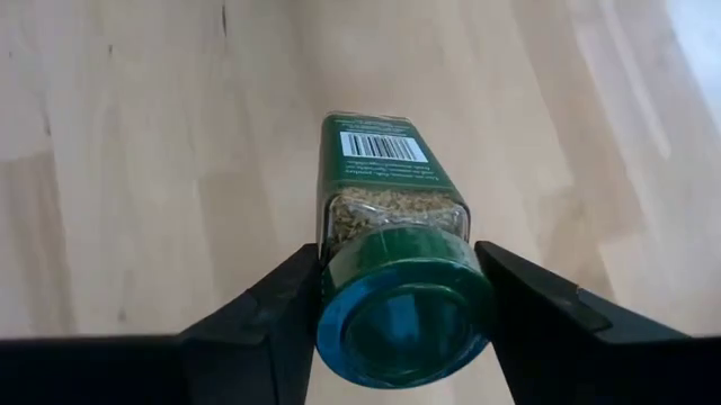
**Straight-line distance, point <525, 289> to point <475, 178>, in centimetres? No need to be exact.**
22 centimetres

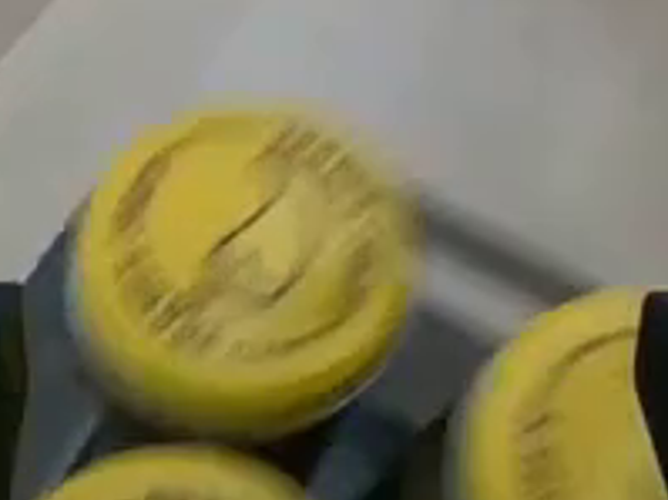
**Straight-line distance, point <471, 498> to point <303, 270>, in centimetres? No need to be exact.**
4 centimetres

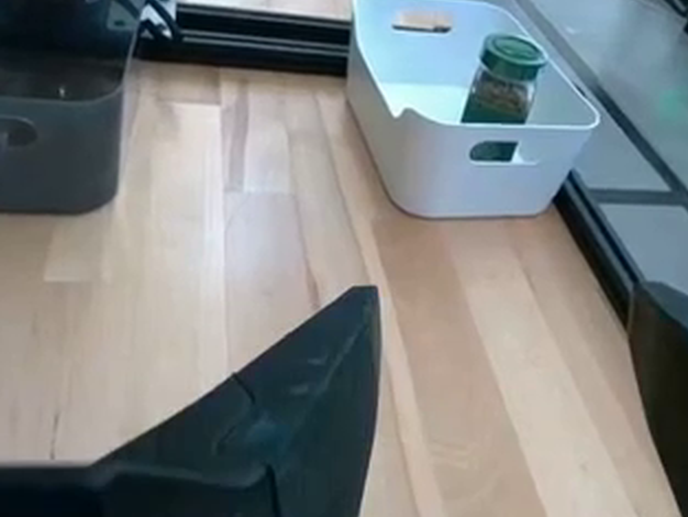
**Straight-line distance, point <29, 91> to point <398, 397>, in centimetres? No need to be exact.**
34 centimetres

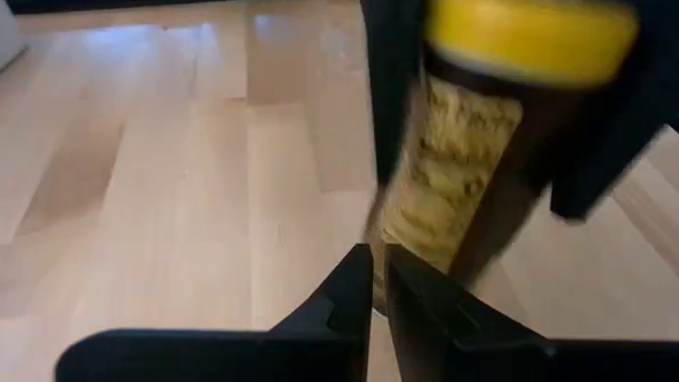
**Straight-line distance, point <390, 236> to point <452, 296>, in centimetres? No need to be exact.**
4 centimetres

